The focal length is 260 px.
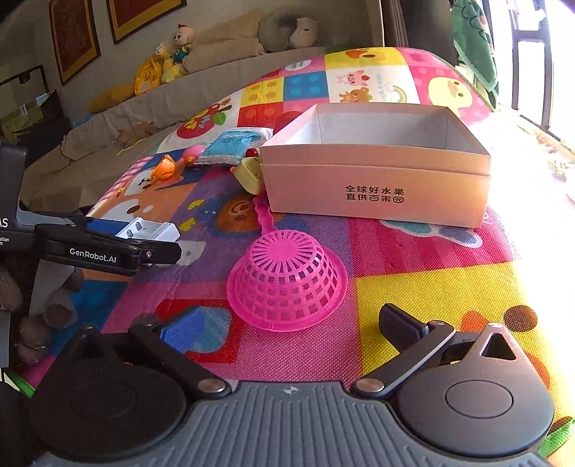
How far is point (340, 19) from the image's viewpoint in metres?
1.020

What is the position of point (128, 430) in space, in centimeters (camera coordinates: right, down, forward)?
(-3.2, 3.7, 3.5)

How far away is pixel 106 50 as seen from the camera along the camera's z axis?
1292mm

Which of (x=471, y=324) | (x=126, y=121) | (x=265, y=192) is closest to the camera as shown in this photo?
(x=471, y=324)

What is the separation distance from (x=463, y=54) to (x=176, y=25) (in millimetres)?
1703

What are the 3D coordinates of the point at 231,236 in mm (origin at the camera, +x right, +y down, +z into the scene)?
(-55, -6, 246)

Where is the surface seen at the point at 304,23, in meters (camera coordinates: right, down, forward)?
(0.069, -1.107, 1.020)

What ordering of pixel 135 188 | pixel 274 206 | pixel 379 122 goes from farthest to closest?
pixel 135 188 → pixel 379 122 → pixel 274 206

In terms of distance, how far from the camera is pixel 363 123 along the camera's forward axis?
0.351 metres

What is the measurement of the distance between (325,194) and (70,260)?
0.675 feet

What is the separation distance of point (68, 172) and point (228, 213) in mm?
1925

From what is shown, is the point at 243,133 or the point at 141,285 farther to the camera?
the point at 243,133

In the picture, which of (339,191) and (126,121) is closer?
(339,191)

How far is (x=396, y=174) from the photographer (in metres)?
0.194

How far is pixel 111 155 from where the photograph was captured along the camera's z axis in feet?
3.985

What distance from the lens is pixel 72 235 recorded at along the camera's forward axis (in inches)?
5.18

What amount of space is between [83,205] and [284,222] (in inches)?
51.84

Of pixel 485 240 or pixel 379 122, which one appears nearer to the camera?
pixel 485 240

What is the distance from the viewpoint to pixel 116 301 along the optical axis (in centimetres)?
19.9

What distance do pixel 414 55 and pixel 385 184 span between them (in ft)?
1.881

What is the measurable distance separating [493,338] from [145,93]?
1847mm

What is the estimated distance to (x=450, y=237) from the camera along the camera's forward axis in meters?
0.196

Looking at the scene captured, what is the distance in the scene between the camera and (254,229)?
0.248 m
